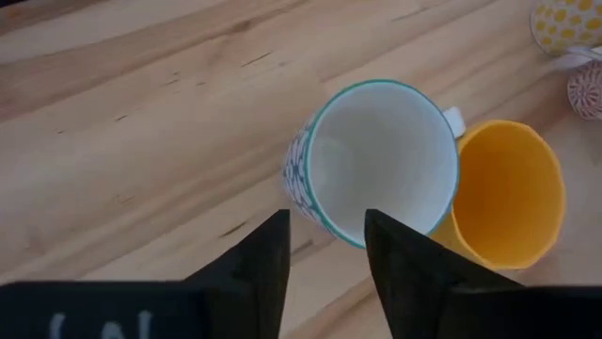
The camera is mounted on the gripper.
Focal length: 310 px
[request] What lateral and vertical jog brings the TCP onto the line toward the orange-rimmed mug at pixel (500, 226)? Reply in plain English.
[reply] 13.0cm to the right and 5.4cm down, then it's aligned.
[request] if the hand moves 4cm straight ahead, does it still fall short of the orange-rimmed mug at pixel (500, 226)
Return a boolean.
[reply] True
